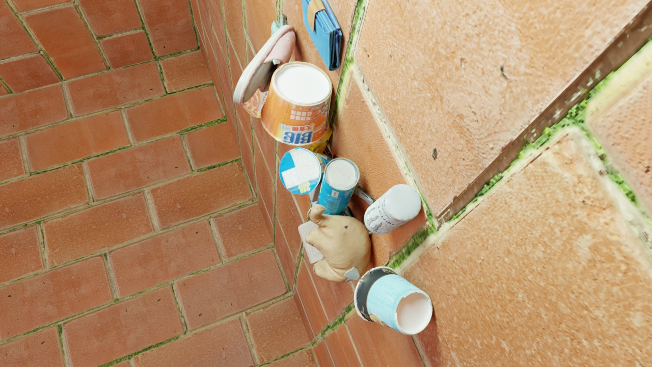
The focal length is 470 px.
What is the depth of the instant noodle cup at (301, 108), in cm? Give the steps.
Edges: (296, 61), (296, 146)
Actual size ≈ 17.4 cm
Apparent size = 146 - 61 = 85 px
Distance from the camera = focal length * actual size / apparent size = 470 * 17.4 / 85 = 96.2 cm
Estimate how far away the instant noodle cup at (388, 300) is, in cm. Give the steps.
Edges: (355, 286), (432, 313)
Actual size ≈ 14.7 cm
Apparent size = sqrt((432 - 355)^2 + (313 - 286)^2) = 82 px
Distance from the camera = focal length * actual size / apparent size = 470 * 14.7 / 82 = 84.3 cm
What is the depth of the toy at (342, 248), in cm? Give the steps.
Edges: (323, 206), (323, 278)
Actual size ≈ 15.6 cm
Apparent size = 278 - 206 = 72 px
Distance from the camera = focal length * actual size / apparent size = 470 * 15.6 / 72 = 101.8 cm
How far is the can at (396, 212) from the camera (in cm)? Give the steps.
Edges: (367, 229), (417, 191)
Actual size ≈ 10.4 cm
Apparent size = sqrt((417 - 367)^2 + (229 - 191)^2) = 63 px
Distance from the camera = focal length * actual size / apparent size = 470 * 10.4 / 63 = 77.6 cm
